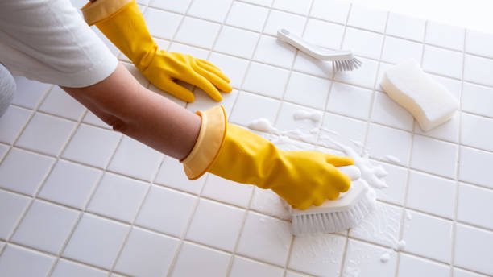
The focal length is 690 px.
Find the distance between the spot at (83,212) and the camera. Roughly is fine. 1.14 m.
Estimate the camera's range to the yellow rubber glove near (264,163). Roughly is fine. 1.07 m.
What distance separates the white sponge near (420,94) from the white scrub brush near (337,208)? Roughly is fine. 0.27 m.
Determine whether the glove cuff near (206,142) or the spot at (445,70) is closer to the camera. The glove cuff near (206,142).
is the camera less than 2 m away from the white sponge near (420,94) Yep.
So how far away from us is the white scrub brush near (337,208) in this picture? Roughly is fine. 1.10 m.
Can you measure the glove cuff near (206,142) to the yellow rubber glove near (264,163)? Roughly is fine. 0.11 m.
